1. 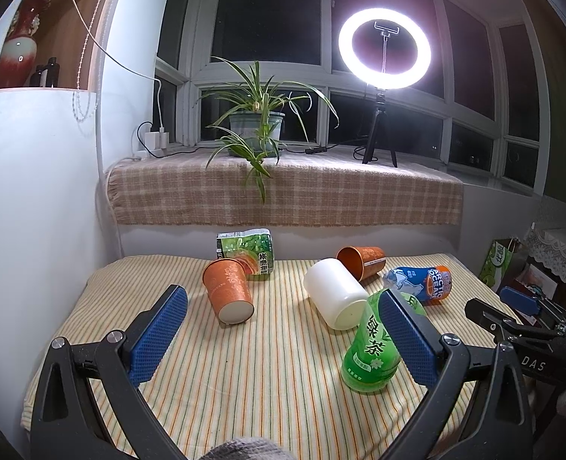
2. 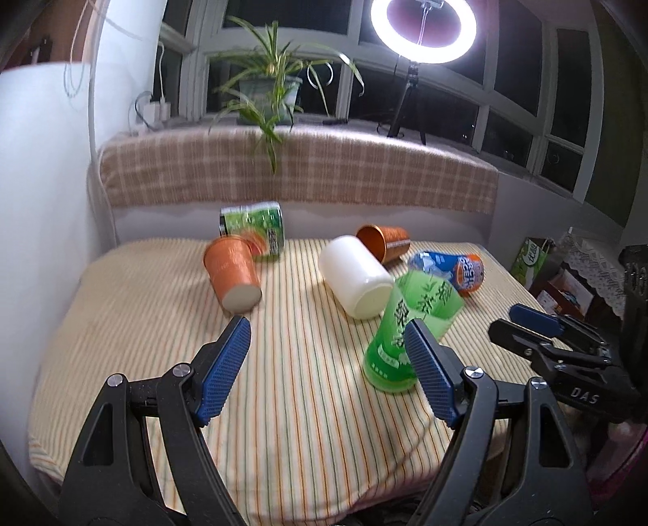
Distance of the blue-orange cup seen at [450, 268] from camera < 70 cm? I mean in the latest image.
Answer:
yes
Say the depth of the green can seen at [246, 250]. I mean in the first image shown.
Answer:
approx. 38.9 cm
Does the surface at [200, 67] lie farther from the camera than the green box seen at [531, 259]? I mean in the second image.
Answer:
yes
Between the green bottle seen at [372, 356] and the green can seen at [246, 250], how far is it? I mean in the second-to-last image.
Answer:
approx. 26.3 cm
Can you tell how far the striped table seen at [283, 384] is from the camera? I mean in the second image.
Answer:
approx. 22.6 cm
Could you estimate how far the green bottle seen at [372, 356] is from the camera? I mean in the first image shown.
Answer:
approx. 19.0 cm
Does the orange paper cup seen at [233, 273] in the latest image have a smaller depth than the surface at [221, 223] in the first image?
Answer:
yes
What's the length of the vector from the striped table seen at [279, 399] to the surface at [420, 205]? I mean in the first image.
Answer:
approx. 52.9 cm
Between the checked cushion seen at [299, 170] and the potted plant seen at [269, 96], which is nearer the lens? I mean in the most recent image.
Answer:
the potted plant
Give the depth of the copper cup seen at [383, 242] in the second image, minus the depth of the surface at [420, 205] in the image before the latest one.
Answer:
-13.5 cm
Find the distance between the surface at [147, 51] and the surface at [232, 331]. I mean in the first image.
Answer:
approx. 80.5 cm
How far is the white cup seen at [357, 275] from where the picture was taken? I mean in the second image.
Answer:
approx. 29.0 cm
